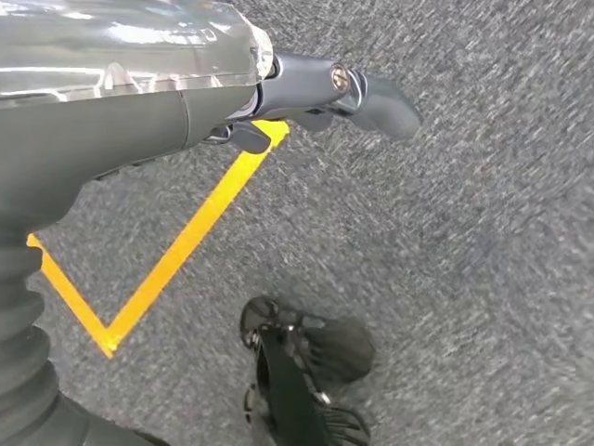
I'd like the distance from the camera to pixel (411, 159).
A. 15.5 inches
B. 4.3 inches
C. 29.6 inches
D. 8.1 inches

D

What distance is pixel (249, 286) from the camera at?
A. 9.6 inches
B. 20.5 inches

A

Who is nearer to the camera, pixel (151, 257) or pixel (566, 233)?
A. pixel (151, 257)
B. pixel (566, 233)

B

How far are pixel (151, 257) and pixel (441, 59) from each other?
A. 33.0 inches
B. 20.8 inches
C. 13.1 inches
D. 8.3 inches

D

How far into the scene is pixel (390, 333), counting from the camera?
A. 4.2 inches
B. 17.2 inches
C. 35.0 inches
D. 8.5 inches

D

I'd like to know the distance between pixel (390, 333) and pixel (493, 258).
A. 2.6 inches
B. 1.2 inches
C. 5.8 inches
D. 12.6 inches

A

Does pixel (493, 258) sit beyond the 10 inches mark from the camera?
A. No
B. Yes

A

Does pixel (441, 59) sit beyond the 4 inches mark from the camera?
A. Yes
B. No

A

